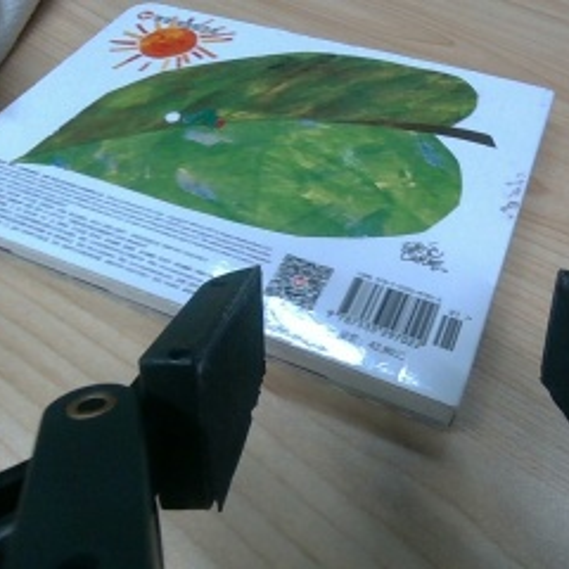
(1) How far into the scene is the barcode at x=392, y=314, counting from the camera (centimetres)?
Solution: Roughly 13.4cm from the viewpoint.
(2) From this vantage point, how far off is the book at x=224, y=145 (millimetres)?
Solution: 169mm from the camera.
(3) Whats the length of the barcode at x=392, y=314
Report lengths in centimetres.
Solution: Around 2.4cm, longest side.
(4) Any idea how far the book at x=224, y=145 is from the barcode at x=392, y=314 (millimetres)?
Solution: 83mm
